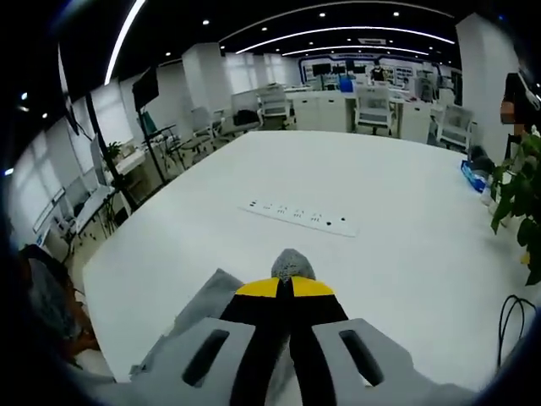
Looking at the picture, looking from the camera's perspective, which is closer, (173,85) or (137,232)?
(137,232)

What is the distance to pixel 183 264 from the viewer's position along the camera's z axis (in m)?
0.333

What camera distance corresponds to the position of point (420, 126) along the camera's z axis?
1.619 m

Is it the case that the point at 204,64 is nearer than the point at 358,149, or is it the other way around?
the point at 358,149

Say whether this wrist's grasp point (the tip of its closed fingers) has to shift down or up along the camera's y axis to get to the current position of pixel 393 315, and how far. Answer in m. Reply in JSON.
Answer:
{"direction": "down", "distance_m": 0.116}

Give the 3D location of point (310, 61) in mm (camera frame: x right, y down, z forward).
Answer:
(1206, -5353, 5379)

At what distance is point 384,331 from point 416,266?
13.2 centimetres

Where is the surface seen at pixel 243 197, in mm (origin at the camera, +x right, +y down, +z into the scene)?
(-100, -5, 496)

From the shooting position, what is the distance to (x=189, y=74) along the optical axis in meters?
3.329

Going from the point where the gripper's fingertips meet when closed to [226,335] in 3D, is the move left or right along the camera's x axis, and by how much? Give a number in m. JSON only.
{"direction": "left", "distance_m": 0.031}

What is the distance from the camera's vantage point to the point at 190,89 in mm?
3588

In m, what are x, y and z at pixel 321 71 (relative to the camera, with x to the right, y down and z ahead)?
(1.350, -4.102, 4.584)

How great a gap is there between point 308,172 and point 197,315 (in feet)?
1.548

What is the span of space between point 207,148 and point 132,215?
3.273 meters

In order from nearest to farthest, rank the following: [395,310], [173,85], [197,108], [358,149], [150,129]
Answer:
1. [395,310]
2. [358,149]
3. [150,129]
4. [197,108]
5. [173,85]

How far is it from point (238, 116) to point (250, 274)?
8.369 feet

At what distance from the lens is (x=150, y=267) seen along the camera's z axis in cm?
33.0

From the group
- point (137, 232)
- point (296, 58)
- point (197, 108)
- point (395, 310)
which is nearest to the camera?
point (395, 310)

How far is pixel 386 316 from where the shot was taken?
186 millimetres

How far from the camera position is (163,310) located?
241 millimetres

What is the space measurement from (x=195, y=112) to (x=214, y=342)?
380.4 cm

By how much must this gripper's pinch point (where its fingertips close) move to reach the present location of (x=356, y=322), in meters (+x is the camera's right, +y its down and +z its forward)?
(0.020, -0.006, -0.073)

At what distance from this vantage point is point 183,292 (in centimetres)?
27.6

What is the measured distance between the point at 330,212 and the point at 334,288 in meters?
0.178

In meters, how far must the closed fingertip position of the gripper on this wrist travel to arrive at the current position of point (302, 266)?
0.008

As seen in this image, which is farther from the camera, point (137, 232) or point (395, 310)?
point (137, 232)

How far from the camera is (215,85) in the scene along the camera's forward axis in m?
3.643
